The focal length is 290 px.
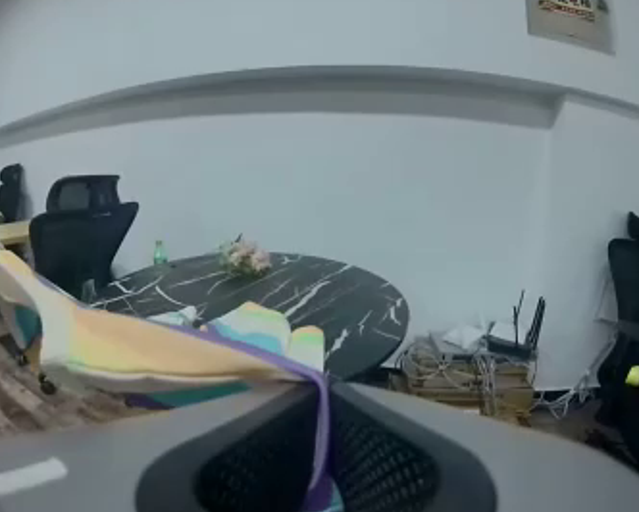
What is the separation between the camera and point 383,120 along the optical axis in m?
1.170

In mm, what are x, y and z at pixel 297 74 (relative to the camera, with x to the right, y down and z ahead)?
(-102, -793, 1134)

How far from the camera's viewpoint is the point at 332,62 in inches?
40.02

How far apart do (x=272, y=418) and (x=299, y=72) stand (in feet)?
4.356

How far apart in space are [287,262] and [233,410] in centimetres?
93.2

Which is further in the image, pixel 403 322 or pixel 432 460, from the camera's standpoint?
pixel 403 322

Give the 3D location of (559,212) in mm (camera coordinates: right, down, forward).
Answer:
(1048, -179, 1039)

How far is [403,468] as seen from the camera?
0.070 m

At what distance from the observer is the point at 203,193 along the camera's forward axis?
1436 millimetres

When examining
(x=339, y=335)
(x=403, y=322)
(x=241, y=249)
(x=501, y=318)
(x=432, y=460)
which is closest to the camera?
(x=432, y=460)

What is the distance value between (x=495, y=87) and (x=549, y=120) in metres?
0.296

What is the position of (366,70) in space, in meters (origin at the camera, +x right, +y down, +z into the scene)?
(0.189, -0.757, 1.044)

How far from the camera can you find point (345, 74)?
3.637 feet

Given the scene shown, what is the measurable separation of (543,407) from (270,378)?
1.672 meters

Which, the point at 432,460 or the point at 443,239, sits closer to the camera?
the point at 432,460

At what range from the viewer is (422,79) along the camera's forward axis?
107.4 cm

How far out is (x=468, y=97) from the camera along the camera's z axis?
1.065 meters

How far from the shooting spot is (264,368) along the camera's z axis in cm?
11.3

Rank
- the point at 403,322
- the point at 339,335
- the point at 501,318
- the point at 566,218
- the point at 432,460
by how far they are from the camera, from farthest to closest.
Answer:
the point at 501,318, the point at 566,218, the point at 403,322, the point at 339,335, the point at 432,460

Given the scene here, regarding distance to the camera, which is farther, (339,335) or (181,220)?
(181,220)

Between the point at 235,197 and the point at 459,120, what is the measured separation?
110.3 cm

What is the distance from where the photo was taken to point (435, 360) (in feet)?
3.673

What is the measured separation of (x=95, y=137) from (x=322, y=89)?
1.499 metres
